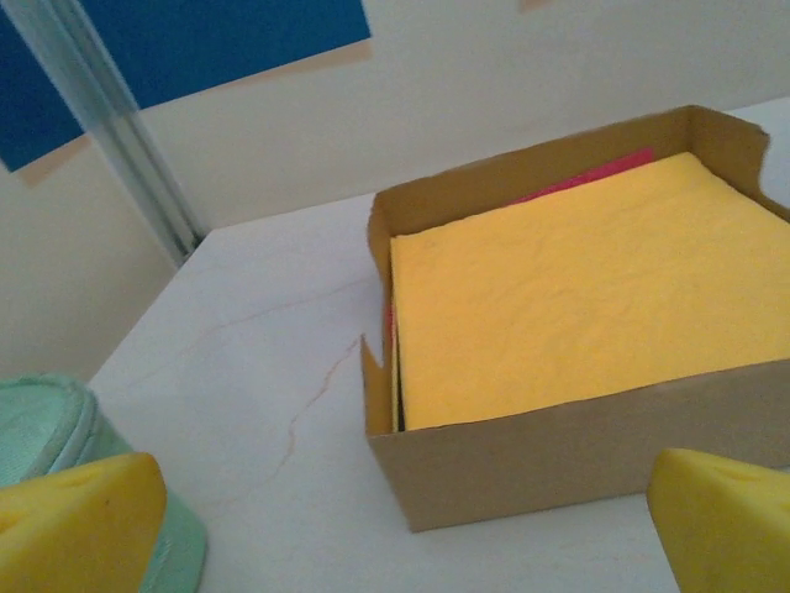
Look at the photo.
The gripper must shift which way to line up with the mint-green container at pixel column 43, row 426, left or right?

left

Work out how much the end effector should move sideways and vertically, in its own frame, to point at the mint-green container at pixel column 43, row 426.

left: 11.4 cm, down: 3.2 cm

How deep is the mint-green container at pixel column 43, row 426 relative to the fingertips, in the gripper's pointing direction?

5.0 cm

